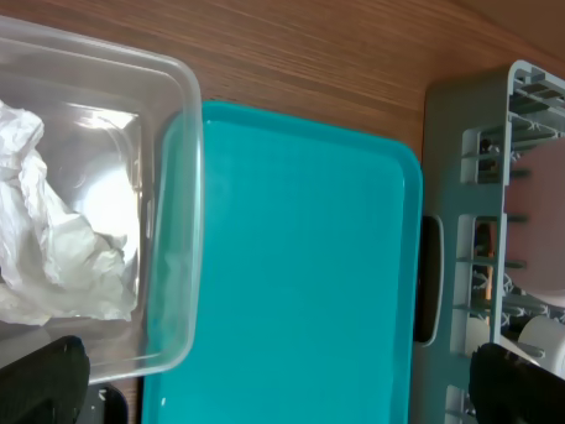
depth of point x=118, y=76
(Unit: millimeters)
That's 259 millimeters.
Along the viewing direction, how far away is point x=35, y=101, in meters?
0.285 meters or so.
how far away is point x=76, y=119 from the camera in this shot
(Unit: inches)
I'd estimate 11.8 inches.
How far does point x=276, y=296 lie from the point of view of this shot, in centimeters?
It's roughly 39.3 centimeters from the lens.
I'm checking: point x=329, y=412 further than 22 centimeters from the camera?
yes
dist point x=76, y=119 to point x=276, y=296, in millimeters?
About 232 millimeters.
